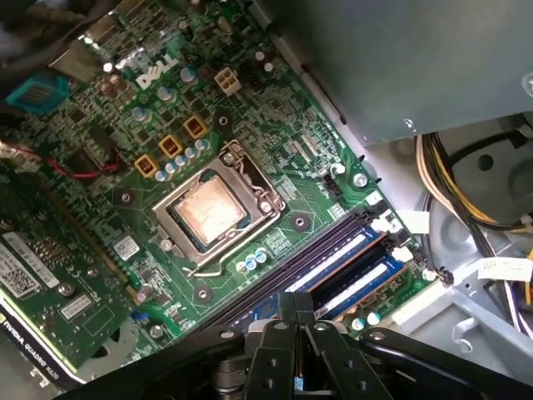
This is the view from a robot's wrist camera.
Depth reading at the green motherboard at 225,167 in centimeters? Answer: 19.1cm
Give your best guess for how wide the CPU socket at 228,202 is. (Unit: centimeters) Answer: 6.7cm
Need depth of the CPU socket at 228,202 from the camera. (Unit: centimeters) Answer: 19.3cm
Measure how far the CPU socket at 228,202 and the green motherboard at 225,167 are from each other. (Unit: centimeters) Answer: 2.0cm
